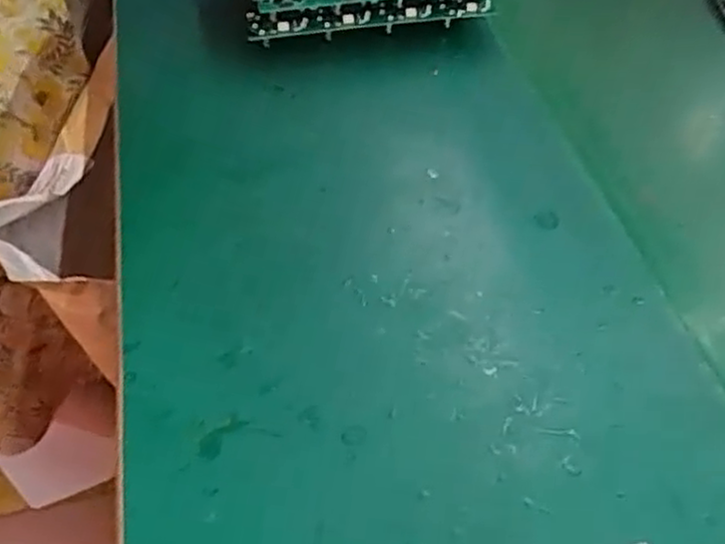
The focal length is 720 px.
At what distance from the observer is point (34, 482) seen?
3.705 feet

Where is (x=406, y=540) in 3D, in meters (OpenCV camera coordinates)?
(0.020, 0.118, 0.326)

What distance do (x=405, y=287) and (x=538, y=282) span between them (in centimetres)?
7.7

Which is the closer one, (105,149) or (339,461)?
(339,461)

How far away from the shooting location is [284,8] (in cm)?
52.1

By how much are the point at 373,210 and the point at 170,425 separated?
0.176 metres

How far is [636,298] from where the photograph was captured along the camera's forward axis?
0.405 metres

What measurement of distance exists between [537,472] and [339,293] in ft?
0.473

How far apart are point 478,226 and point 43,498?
37.27 inches

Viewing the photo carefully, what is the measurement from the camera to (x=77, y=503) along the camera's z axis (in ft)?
3.693

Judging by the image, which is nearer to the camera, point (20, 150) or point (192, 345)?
point (192, 345)

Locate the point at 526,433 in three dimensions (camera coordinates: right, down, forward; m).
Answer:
(0.081, 0.079, 0.355)

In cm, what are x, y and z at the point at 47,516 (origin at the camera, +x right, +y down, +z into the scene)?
(-45.9, 35.5, 111.5)

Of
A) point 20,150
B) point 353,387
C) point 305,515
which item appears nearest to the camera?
point 305,515

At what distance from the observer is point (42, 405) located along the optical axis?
36.94 inches

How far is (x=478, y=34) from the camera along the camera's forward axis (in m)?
0.550

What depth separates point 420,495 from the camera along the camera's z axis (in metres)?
0.339

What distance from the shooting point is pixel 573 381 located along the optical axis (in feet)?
1.218

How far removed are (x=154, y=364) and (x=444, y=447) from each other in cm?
15.6

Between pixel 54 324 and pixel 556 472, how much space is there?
0.674 m

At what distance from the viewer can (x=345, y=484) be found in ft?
1.120

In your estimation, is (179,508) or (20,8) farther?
(20,8)

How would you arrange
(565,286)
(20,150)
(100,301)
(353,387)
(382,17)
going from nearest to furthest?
(353,387)
(565,286)
(382,17)
(100,301)
(20,150)
